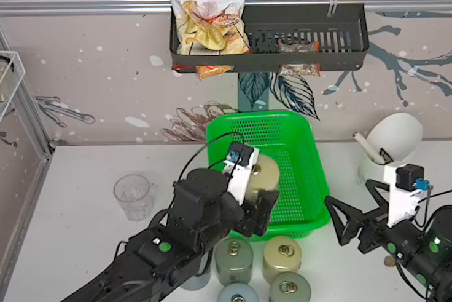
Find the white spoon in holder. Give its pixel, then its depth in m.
(357, 136), 1.040 m
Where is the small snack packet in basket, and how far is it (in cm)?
(297, 68), 90.5 cm
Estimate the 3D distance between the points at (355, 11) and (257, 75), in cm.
29.4
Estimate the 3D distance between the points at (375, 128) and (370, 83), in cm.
15.7
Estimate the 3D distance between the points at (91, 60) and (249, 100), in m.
0.41
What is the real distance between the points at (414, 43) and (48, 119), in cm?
96.3
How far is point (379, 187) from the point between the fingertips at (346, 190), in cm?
5.6
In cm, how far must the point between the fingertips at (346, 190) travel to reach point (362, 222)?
9.7
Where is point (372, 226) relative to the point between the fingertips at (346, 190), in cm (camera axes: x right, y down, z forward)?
1.5, 4.9, -9.6
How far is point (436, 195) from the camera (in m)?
0.62
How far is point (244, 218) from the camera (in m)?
0.69
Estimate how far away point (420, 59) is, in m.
1.12
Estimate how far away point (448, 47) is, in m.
1.08
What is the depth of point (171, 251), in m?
0.57
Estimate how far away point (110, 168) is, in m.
1.19
